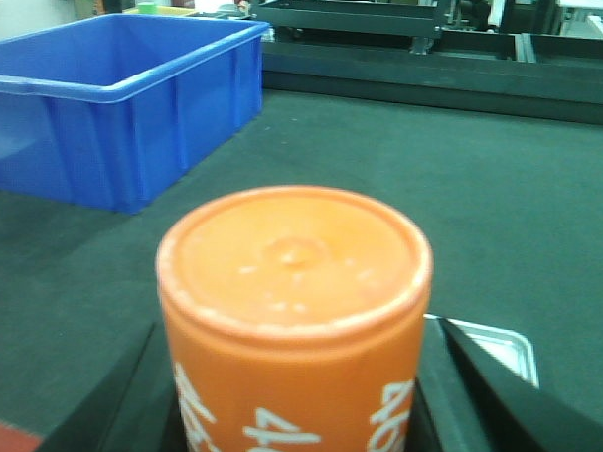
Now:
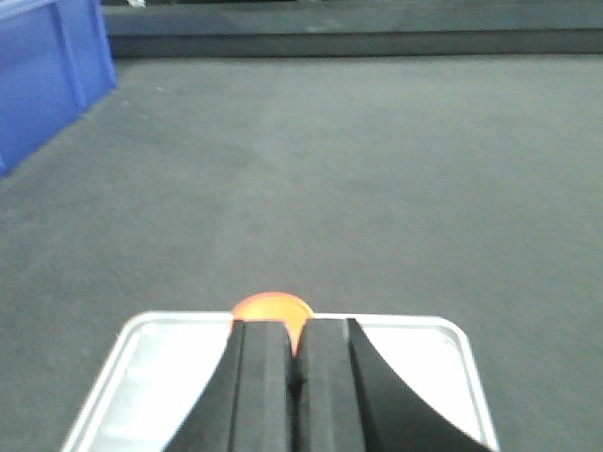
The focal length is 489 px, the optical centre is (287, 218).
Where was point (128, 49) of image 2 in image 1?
[269, 82]
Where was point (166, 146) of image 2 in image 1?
[301, 168]
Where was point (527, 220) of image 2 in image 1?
[596, 271]
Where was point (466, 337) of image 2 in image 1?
[532, 345]
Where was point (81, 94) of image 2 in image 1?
[237, 118]
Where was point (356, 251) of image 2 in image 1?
[451, 273]
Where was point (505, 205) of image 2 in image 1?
[579, 257]
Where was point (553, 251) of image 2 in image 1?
out of view
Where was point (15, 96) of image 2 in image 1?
[200, 117]
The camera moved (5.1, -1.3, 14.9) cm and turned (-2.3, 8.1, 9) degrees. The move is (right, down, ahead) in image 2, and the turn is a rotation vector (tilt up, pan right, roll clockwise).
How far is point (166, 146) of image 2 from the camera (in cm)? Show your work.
Match in image 1: (301, 168)
Lens distortion: small
With the camera's turn undone = (301, 168) rotated by (2.3, -8.1, -9) degrees = (222, 152)
Disparity in x = 222 − 166 = 56 px
Pixels from centre = 222 − 287 = -65 px
Depth = (focal length × move right − pixels from centre × move ahead) / disparity = (489 × 5.1 − (-65) × 14.9) / 56 = (2493.9 − (-968.5)) / 56 = 3462.4 / 56 = 61.8 cm
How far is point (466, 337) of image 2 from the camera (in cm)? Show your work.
Match in image 1: (532, 345)
Lens distortion: small
With the camera's turn undone = (532, 345) rotated by (2.3, -8.1, -9) degrees = (463, 286)
Disparity in y = 286 − 337 = -51 px
Pixels from centre = 286 − 218 = 68 px
Depth = (focal length × move down − pixels from centre × move ahead) / disparity = (489 × (-1.3) − 68 × 14.9) / (-51) = (-635.7 − 1013.2) / (-51) = -1648.9 / (-51) = 32.3 cm
